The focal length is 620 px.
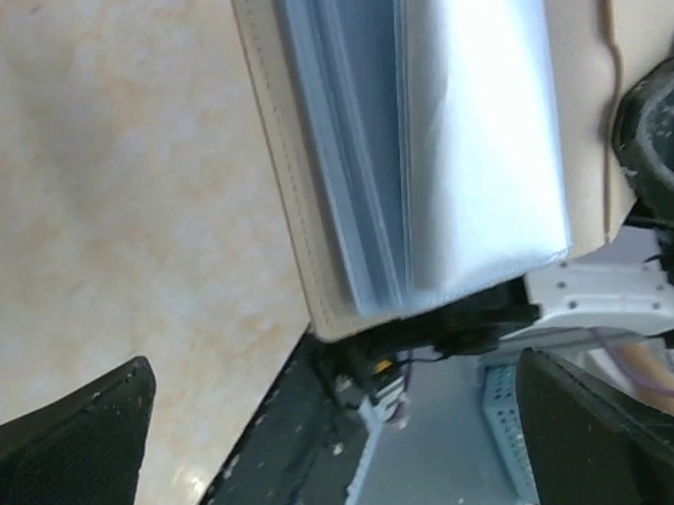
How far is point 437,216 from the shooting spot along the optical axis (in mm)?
168

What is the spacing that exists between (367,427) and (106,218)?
0.296 m

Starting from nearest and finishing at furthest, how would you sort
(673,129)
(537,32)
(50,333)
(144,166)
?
1. (537,32)
2. (673,129)
3. (50,333)
4. (144,166)

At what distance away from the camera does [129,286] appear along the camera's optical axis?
0.330 meters

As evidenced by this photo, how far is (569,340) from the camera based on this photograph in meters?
0.786

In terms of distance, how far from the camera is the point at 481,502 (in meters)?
0.754

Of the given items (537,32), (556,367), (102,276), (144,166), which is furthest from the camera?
(144,166)

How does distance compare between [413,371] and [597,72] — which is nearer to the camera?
[597,72]

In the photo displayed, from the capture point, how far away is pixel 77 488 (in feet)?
0.328

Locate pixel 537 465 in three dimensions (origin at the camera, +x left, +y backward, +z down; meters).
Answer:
(-0.044, -0.132, 0.047)

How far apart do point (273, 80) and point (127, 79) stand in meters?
0.234

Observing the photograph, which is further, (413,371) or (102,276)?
(413,371)

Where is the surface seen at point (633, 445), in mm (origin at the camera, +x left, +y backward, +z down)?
(-45, -92, 30)

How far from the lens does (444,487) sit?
2.145ft

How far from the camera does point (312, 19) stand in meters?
0.164

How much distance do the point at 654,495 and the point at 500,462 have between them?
845mm

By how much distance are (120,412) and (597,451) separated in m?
0.088

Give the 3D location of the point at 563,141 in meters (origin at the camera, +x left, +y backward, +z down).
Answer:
(-0.067, -0.182, -0.032)

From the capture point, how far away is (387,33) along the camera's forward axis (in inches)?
6.46

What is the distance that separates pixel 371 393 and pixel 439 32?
1.368 ft

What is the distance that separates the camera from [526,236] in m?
0.177

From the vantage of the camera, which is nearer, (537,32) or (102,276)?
(537,32)

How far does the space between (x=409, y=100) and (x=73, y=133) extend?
0.736 ft
